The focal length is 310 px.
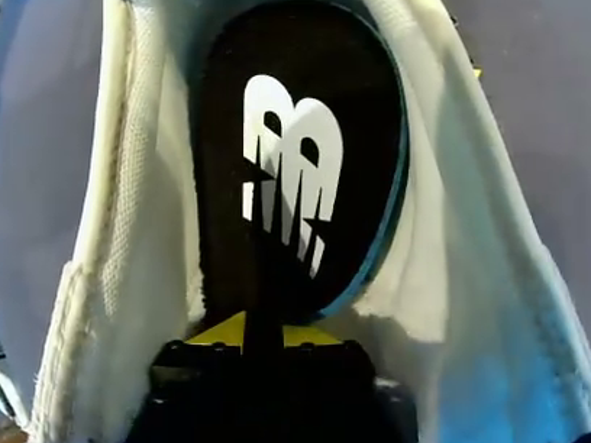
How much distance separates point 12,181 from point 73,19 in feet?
0.476

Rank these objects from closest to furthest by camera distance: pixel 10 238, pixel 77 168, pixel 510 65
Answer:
1. pixel 510 65
2. pixel 77 168
3. pixel 10 238

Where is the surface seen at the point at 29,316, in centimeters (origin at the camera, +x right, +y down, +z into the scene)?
(-22.3, 8.8, 17.8)

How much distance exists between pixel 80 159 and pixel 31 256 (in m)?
0.100

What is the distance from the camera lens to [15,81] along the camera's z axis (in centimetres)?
16.8

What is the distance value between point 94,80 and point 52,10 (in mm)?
131

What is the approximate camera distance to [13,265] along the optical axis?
17.8cm

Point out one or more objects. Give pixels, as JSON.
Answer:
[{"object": "insole", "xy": [294, 165]}]

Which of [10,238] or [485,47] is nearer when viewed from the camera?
[485,47]

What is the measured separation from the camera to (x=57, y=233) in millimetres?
161

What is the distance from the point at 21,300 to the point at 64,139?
155mm

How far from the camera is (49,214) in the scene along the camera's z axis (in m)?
0.162

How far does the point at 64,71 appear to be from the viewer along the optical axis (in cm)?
15.3

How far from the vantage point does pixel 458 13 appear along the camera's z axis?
0.355ft

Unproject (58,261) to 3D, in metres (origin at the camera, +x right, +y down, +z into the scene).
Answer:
(-0.161, 0.031, 0.162)

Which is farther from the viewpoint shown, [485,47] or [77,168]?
[77,168]

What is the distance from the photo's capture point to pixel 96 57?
0.481ft

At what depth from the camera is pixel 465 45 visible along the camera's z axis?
11.0cm
